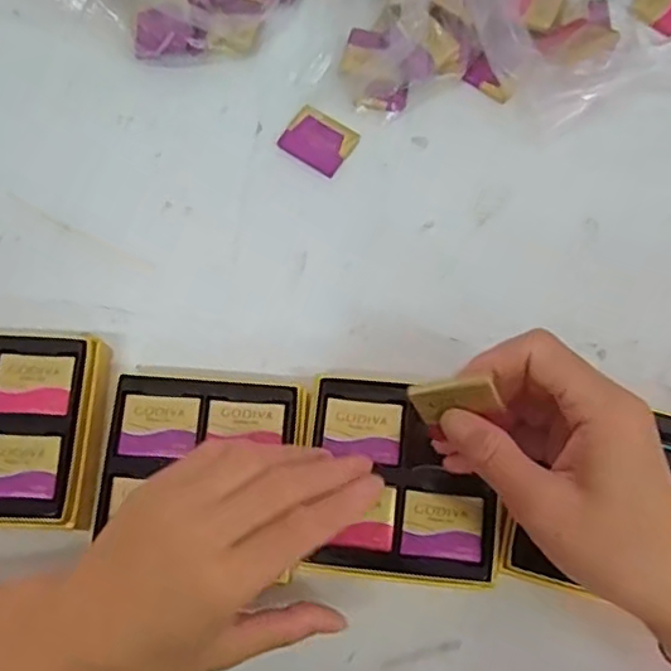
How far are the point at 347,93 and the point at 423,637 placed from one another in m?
0.313

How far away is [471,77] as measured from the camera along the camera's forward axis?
432mm

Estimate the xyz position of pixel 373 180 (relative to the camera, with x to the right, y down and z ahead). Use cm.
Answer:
(2.3, -9.1, 42.2)

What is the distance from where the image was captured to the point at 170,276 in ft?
1.343

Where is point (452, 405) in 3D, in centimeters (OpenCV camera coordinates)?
(5.1, 3.1, 30.6)

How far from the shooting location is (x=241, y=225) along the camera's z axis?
0.415 meters

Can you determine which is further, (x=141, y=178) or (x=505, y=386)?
(x=141, y=178)

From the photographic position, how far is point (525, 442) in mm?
313

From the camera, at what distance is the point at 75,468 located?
34.8 centimetres

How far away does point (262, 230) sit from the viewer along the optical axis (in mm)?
413

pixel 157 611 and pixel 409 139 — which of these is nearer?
pixel 157 611

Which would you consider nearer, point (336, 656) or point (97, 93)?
point (336, 656)

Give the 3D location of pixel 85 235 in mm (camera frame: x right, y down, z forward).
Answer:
(-146, -58, 416)

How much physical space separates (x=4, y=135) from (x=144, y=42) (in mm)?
102

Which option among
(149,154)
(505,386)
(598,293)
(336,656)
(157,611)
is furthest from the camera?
(149,154)

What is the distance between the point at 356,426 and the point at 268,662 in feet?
0.411

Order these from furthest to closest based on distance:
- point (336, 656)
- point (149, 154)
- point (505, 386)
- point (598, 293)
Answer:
point (149, 154), point (598, 293), point (336, 656), point (505, 386)

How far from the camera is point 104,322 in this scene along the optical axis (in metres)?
0.400

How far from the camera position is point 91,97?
443 mm

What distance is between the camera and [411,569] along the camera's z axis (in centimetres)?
32.9

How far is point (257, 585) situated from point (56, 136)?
0.305 meters

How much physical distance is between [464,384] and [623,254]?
0.164m

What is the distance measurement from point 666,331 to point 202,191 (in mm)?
277
